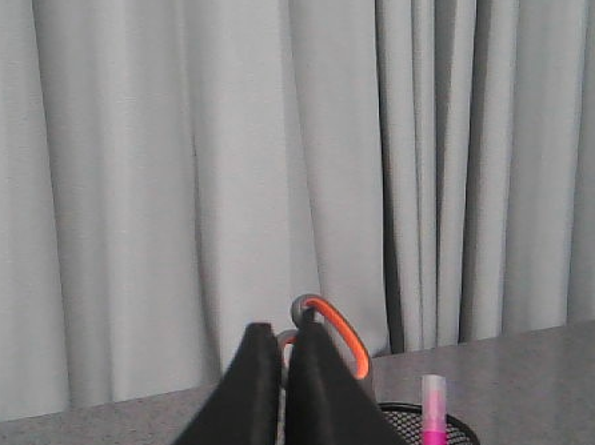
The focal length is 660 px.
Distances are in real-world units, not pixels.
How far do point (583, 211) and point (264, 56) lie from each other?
494 mm

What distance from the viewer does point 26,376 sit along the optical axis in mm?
630

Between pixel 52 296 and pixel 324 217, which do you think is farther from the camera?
pixel 324 217

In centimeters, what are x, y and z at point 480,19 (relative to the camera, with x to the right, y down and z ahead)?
(21.6, -23.9, 76.7)

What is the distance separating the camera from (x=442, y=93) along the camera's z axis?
0.763 metres

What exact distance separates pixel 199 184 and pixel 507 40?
0.399 meters

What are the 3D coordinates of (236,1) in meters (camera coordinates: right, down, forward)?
(-0.059, -0.214, 0.625)

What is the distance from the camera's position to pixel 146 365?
67.7 cm

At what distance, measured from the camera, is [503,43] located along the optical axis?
76.4cm

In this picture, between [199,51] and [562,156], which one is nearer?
[199,51]

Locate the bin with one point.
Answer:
[452,443]

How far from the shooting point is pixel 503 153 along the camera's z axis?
0.791 m

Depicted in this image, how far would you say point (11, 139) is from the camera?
1.905ft

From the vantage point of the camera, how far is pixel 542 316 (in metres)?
0.872

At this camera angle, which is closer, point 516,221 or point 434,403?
point 434,403

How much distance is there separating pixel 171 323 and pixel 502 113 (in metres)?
0.450

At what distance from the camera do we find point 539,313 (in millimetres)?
871

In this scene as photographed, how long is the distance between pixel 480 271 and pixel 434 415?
1.745 ft
